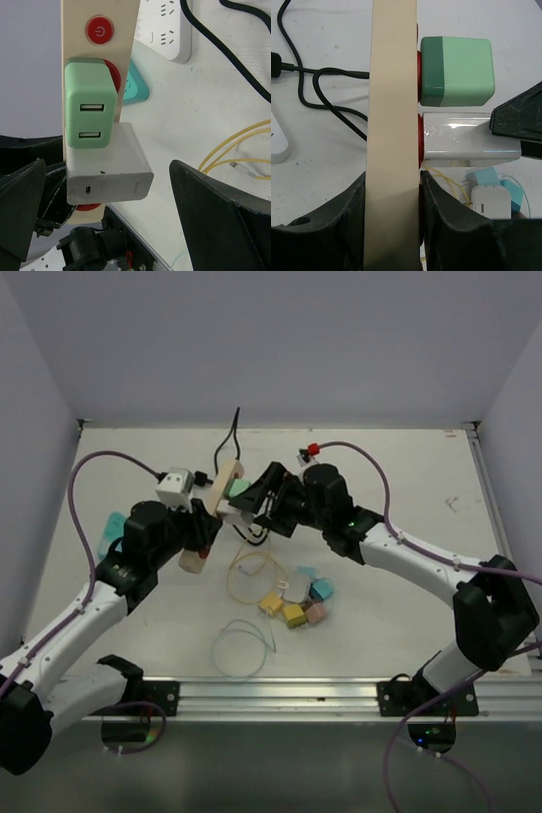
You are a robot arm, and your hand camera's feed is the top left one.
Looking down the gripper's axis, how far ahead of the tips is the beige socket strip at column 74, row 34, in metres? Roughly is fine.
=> I'd say 0.05 metres.
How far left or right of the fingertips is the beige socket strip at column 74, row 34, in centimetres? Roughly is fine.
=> 2 centimetres left or so.
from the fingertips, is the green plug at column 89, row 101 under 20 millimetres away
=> no
